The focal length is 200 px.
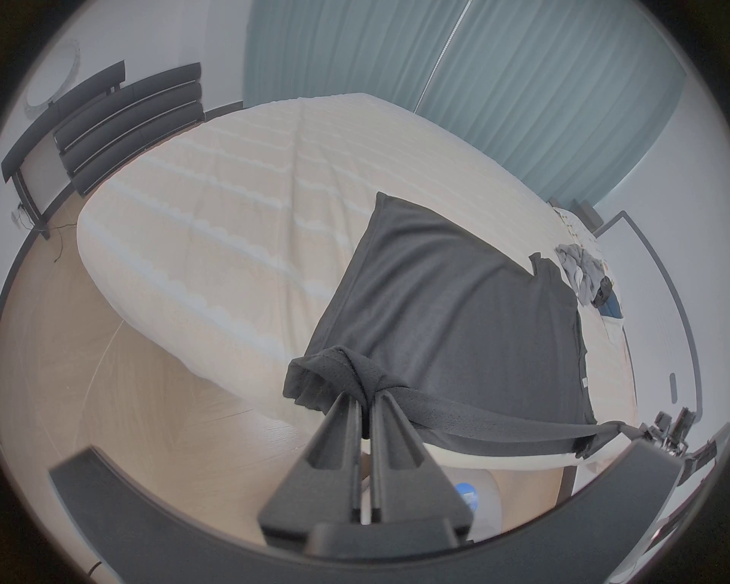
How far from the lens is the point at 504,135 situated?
0.997m

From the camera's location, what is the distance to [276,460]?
40.3 centimetres

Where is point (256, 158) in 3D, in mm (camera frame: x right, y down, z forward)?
(-185, -230, 273)

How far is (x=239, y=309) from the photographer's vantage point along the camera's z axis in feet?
0.541

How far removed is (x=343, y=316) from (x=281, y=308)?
60mm

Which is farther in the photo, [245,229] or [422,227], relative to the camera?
[422,227]

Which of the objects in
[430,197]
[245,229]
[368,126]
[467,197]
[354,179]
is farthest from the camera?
[368,126]

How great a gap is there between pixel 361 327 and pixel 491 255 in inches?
11.55

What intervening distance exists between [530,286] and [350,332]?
38.7 centimetres

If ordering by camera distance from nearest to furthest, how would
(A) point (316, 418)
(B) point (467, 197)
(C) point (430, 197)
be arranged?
1. (A) point (316, 418)
2. (C) point (430, 197)
3. (B) point (467, 197)

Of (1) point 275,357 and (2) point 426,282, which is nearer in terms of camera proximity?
(1) point 275,357

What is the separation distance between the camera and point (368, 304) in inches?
8.07

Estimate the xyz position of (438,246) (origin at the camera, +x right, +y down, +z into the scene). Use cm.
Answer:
(11.3, -6.8, 28.2)

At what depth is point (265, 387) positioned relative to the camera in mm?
150

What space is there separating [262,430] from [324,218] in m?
0.551

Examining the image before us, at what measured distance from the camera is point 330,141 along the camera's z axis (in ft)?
1.215

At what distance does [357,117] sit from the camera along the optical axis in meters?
0.532

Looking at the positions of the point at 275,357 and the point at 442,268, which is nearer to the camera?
the point at 275,357

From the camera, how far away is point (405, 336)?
0.651ft

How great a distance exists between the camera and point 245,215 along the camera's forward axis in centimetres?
21.1

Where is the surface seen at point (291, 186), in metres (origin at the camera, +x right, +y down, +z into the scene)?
(-0.106, -0.154, 0.257)

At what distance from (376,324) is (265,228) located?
169 mm

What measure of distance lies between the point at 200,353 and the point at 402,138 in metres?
0.714
